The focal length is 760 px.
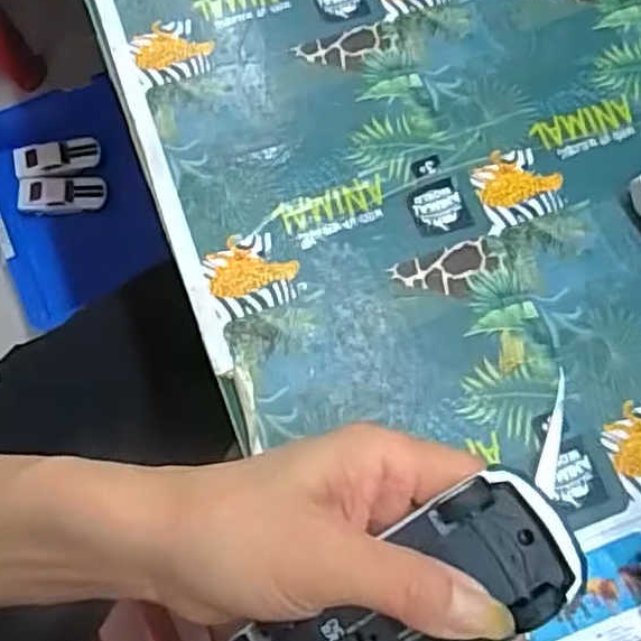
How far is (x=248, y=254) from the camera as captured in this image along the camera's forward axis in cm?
37.8

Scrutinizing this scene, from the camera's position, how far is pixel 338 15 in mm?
422

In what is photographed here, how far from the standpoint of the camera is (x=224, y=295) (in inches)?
14.67

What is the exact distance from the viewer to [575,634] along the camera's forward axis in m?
0.33

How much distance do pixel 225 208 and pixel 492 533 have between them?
20.3cm

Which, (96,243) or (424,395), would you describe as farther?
(96,243)

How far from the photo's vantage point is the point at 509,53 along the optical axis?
1.365 ft

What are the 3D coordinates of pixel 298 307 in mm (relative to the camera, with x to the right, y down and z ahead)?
(-11, -8, 370)

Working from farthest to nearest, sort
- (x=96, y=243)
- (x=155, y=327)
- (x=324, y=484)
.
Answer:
(x=96, y=243) → (x=155, y=327) → (x=324, y=484)

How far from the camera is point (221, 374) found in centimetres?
35.9

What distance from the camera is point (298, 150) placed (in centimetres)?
39.7

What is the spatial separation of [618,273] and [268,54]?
8.66 inches

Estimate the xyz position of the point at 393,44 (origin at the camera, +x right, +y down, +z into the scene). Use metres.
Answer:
(0.041, -0.157, 0.417)

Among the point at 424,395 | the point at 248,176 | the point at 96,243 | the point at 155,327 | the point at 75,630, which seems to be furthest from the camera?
the point at 96,243

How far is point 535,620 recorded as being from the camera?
26.8 centimetres

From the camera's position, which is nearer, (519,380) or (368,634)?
(368,634)

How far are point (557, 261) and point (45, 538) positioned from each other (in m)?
0.26

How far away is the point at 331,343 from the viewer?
36.6 centimetres

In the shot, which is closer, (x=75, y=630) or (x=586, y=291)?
(x=586, y=291)

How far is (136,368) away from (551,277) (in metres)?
0.34

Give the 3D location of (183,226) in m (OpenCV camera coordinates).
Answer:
(-0.070, -0.049, 0.382)

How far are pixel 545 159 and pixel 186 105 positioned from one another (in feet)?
0.64

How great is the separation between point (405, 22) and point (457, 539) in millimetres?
285
